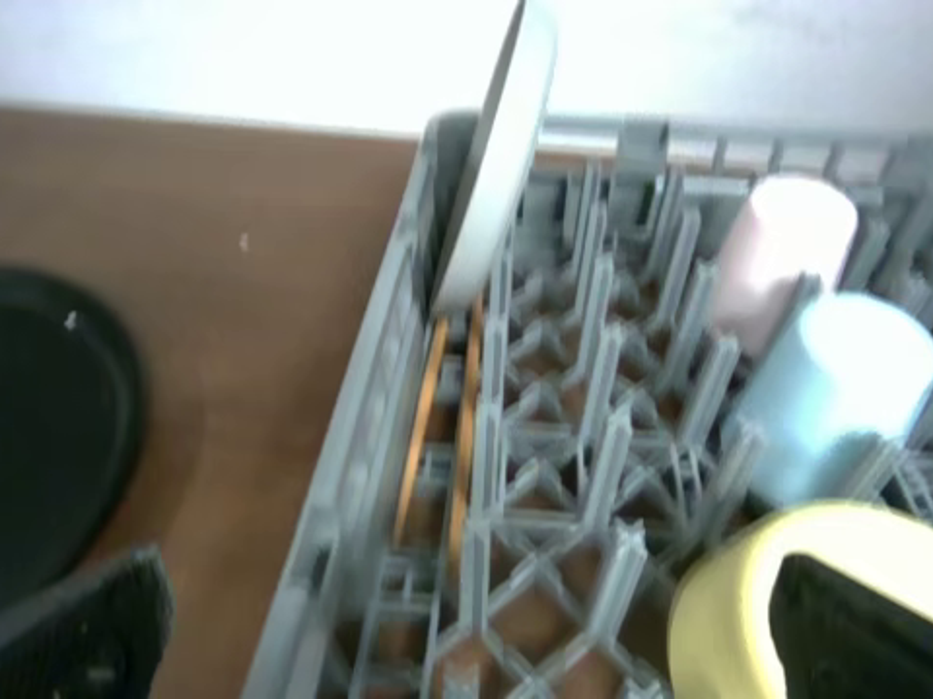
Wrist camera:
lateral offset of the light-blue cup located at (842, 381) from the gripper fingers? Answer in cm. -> right: 15.1
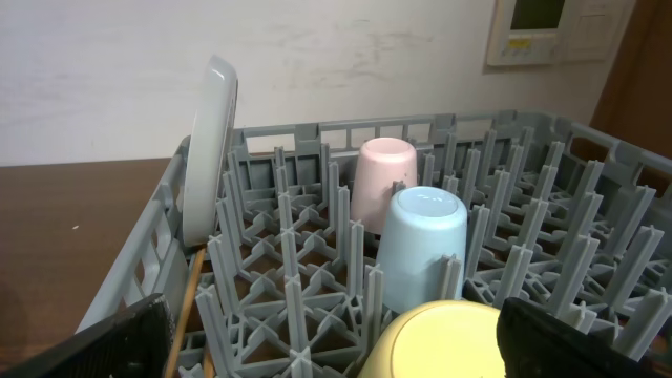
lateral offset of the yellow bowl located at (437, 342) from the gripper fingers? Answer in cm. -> right: 5.3
